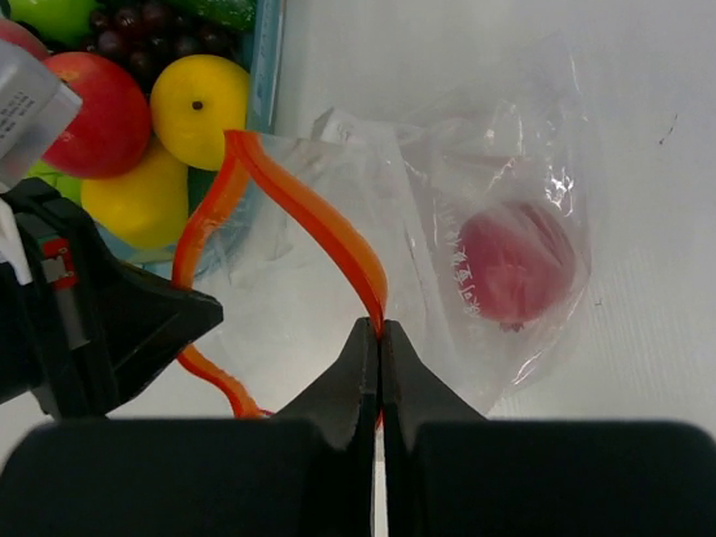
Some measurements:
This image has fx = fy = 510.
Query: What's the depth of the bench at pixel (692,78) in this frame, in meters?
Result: 0.340 m, roughly.
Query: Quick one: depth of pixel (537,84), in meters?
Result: 0.363 m from the camera.
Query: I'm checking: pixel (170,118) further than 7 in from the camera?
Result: yep
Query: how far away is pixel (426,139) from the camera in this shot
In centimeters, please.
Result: That's 37.5 cm.
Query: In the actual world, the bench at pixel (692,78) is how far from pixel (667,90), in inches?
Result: That's roughly 0.7 in.
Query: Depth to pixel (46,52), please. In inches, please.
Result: 14.2 in from the camera.
